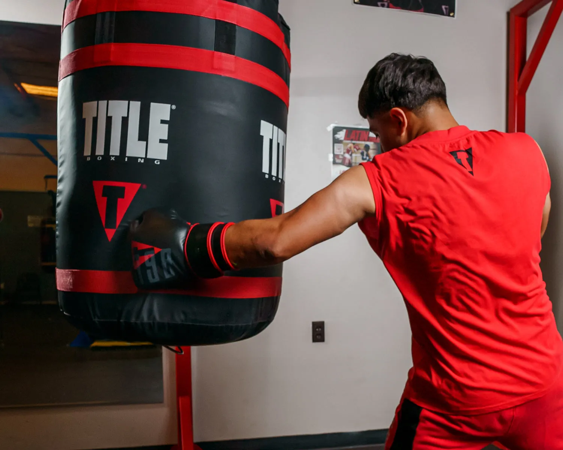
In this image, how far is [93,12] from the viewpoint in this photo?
35.3 inches

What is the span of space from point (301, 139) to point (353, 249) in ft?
1.96

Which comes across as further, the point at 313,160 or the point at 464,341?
the point at 313,160

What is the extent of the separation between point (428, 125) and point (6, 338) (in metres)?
3.43

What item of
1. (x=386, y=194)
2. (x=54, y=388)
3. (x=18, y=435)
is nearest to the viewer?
(x=386, y=194)

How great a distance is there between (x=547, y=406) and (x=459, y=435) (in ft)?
0.64

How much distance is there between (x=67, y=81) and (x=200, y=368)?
4.46ft

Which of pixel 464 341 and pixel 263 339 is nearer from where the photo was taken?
pixel 464 341

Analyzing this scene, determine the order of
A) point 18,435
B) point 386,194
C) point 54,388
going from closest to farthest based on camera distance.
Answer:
point 386,194, point 18,435, point 54,388

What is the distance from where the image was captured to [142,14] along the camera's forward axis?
86 centimetres

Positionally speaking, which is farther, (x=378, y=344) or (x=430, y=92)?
(x=378, y=344)

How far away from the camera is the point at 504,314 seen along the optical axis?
0.88 m

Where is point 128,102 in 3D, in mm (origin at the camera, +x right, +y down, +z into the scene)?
(-320, -255, 854)

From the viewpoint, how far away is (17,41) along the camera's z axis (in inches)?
72.2

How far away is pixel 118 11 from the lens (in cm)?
87

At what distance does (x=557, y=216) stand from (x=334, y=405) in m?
1.44

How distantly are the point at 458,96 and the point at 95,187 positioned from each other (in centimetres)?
194

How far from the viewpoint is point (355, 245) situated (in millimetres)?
2021

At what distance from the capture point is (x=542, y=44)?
2008 millimetres

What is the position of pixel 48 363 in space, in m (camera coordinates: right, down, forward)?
(-1.45, 0.87, 2.55)

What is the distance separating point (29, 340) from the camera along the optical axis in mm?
3045

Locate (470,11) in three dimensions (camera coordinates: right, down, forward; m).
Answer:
(1.00, -1.13, 2.16)

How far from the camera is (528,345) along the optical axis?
882 mm
